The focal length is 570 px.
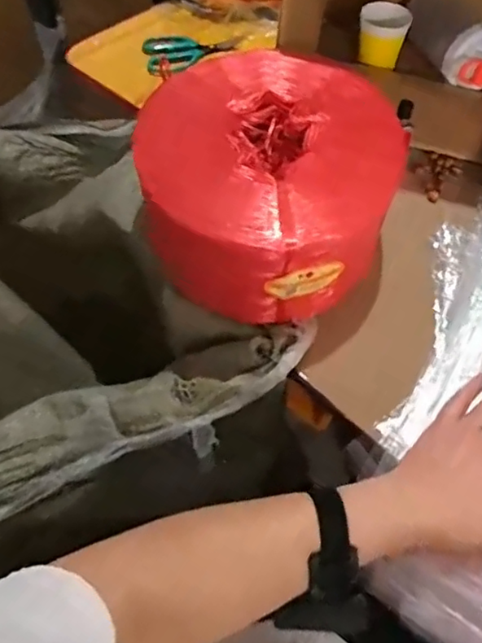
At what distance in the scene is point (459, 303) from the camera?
0.580m

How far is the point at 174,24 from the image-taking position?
884mm

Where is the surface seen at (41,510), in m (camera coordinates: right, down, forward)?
(-0.171, 0.158, 0.560)

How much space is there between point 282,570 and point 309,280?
0.739 ft

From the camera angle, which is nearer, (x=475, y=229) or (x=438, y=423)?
(x=438, y=423)

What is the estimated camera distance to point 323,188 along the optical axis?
1.686 ft

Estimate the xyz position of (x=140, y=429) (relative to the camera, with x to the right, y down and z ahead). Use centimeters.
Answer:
(-8.9, 9.2, 55.9)

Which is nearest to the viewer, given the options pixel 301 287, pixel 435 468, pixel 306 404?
pixel 435 468

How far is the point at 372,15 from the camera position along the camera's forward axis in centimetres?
72.3

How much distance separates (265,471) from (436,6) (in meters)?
0.725

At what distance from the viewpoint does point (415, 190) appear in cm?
67.3

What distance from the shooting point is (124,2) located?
60.81 inches

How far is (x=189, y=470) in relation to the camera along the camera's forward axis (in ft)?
1.789

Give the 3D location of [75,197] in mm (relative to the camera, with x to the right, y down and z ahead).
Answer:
(-215, -166, 752)

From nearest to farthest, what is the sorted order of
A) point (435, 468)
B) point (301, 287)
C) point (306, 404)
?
point (435, 468)
point (301, 287)
point (306, 404)

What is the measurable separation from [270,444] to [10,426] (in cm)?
23.7

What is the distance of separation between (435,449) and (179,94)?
415 millimetres

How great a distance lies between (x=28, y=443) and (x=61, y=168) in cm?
34.6

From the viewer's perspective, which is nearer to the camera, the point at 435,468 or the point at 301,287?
the point at 435,468

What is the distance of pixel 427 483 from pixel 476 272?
0.773ft

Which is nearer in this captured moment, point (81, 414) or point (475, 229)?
point (81, 414)

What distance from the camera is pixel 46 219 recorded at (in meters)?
0.746

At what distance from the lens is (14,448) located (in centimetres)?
56.3
